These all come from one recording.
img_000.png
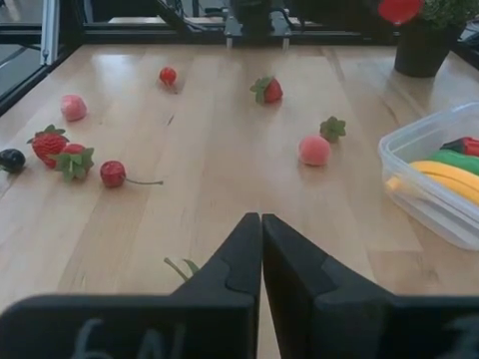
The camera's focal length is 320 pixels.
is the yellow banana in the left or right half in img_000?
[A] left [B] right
B
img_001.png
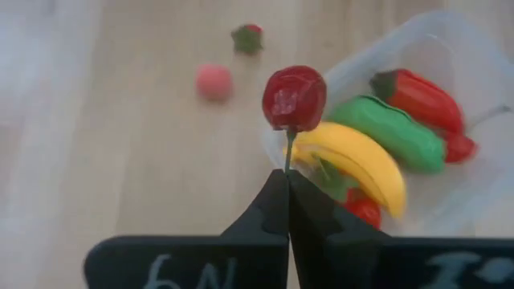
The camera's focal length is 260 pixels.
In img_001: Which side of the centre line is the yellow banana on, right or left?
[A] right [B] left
A
